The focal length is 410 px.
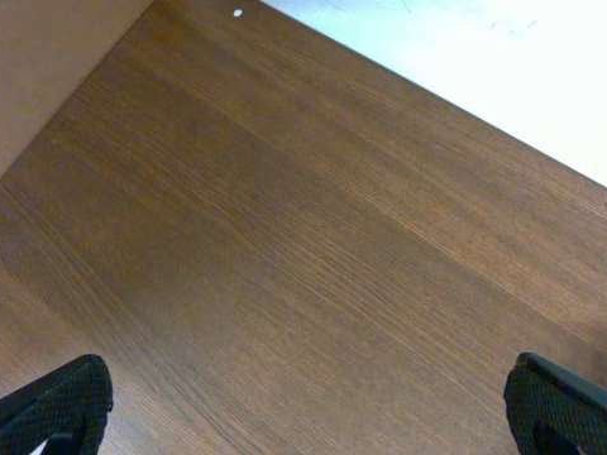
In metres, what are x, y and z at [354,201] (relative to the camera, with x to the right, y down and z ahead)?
(0.055, -0.027, 0.435)

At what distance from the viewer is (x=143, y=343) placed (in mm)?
421

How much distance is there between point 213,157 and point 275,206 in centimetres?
9.4

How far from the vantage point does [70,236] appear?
460 mm

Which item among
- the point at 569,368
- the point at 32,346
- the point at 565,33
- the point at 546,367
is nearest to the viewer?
the point at 546,367

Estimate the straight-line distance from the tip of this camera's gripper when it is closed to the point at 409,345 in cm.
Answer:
32.4

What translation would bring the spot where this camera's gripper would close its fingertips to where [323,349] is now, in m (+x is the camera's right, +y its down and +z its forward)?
(0.017, 0.085, 0.305)

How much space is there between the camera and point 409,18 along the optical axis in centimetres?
39.2

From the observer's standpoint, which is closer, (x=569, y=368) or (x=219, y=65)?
(x=569, y=368)

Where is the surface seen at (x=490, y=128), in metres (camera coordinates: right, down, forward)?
(0.204, -0.108, 0.440)

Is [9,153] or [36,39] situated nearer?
[36,39]

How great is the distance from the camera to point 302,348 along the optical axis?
0.403m

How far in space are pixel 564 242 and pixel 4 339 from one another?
1.930 ft

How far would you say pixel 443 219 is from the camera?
1.378 feet

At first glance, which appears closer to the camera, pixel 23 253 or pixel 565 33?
pixel 565 33

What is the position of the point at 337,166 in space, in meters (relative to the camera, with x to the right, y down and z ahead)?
(0.037, -0.067, 0.447)

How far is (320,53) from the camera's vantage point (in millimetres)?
486

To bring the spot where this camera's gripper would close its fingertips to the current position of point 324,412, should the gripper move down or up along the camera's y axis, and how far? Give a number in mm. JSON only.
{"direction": "down", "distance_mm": 141}

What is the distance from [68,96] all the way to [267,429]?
44.8 centimetres

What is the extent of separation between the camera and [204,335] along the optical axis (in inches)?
16.40

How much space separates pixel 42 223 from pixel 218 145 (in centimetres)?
21.6

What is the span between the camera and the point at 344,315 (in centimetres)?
40.7

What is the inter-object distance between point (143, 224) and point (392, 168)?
0.912 feet

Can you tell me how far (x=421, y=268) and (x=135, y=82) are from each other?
400 mm

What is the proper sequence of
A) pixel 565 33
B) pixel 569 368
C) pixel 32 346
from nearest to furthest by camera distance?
pixel 565 33, pixel 569 368, pixel 32 346

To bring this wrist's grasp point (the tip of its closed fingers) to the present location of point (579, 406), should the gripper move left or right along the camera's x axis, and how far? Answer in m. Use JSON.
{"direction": "right", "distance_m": 0.046}

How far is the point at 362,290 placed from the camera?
41.1cm
